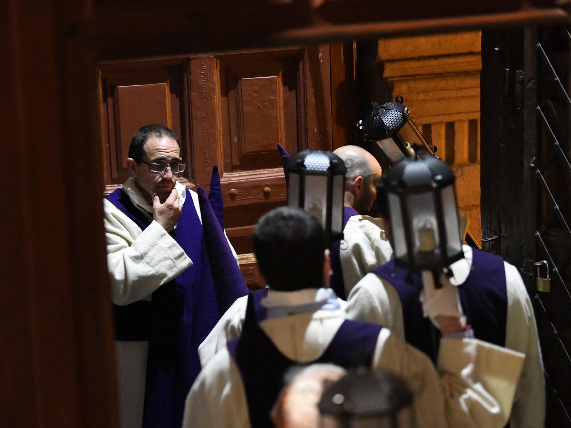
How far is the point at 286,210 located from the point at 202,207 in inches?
102

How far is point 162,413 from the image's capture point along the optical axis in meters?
6.40

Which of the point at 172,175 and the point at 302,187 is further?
the point at 172,175

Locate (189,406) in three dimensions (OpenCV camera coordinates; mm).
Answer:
(-215, 434, 3610)

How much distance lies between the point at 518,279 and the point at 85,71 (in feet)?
4.61

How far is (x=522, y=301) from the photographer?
4.05 meters

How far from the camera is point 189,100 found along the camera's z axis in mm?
8560

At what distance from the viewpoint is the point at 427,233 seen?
11.3 ft

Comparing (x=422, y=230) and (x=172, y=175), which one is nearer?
(x=422, y=230)

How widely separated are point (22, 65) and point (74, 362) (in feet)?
2.04

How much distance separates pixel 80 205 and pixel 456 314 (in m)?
0.84

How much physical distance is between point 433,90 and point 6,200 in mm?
5407

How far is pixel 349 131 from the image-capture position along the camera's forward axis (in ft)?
29.6

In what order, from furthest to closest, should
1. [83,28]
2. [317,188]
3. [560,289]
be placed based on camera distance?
[560,289], [317,188], [83,28]

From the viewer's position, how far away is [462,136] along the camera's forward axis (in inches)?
339

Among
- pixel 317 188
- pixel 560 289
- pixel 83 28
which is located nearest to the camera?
pixel 83 28

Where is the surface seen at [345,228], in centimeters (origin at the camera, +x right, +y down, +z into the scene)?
(22, 5, 591)

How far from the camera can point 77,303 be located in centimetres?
329

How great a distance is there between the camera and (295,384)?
3.23 m

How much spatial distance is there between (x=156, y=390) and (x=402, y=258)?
3.06 m

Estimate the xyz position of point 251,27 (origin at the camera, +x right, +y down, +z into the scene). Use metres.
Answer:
(-0.07, -0.38, 3.26)

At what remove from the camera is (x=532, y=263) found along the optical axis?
591cm

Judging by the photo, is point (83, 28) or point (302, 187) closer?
point (83, 28)
